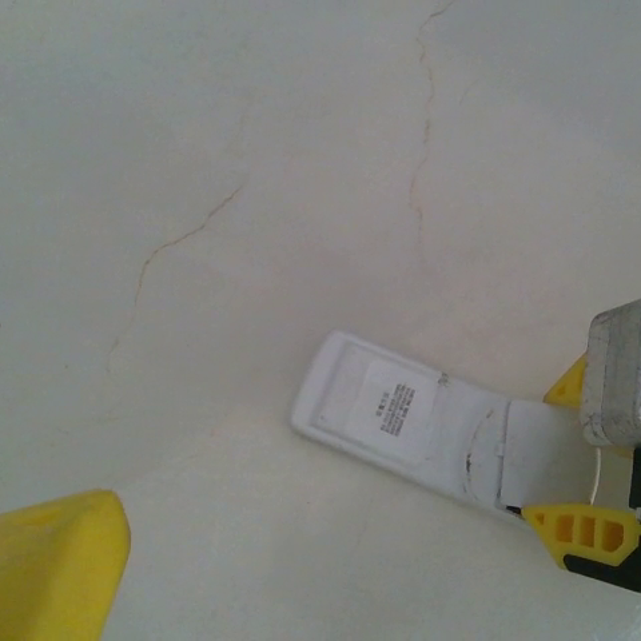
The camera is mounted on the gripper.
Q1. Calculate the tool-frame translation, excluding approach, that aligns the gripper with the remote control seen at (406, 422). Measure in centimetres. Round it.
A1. It's 1 cm to the right and 8 cm down.

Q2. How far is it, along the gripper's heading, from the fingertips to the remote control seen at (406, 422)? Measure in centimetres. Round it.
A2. Something like 14 cm.

